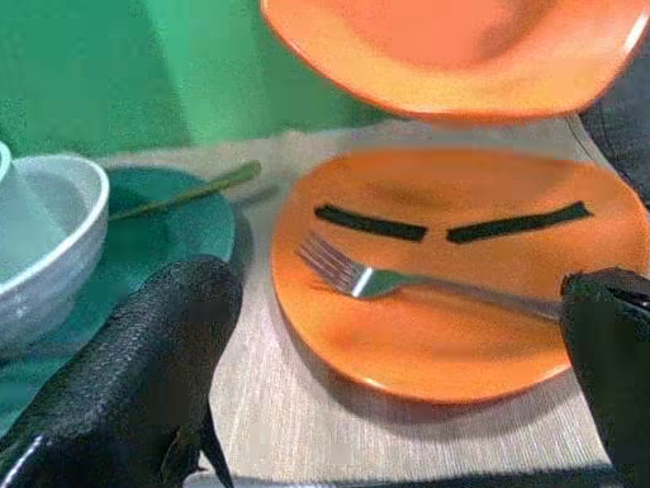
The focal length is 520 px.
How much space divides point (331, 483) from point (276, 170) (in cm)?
27.5

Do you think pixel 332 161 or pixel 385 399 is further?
pixel 332 161

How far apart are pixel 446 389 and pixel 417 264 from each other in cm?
9.3

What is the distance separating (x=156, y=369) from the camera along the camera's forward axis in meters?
0.07

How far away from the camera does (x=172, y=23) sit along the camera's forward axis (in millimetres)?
436

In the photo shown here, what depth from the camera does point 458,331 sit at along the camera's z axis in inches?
10.16

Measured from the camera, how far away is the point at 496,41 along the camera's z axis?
269 mm

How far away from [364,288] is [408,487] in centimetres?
10.6

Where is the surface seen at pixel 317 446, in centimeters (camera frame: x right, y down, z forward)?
(-0.3, 9.3, 23.7)

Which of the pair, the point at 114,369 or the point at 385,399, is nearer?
the point at 114,369

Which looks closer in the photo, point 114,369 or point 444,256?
point 114,369

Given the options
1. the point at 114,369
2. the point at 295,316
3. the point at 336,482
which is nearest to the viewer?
the point at 114,369

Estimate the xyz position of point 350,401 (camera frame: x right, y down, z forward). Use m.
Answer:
(0.012, 0.076, 0.250)

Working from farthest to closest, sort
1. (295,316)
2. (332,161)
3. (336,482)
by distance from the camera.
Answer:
(332,161) → (295,316) → (336,482)

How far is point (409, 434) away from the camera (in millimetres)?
233

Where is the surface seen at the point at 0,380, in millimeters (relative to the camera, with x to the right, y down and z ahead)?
(-165, 70, 271)

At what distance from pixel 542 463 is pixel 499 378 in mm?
39

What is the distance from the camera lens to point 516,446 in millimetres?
220

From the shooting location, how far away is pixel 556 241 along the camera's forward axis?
297 mm

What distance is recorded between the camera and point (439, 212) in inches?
13.35

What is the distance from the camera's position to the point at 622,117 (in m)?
0.56

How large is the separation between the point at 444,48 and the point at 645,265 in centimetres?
15.8

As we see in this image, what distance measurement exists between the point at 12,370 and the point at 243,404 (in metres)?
0.12
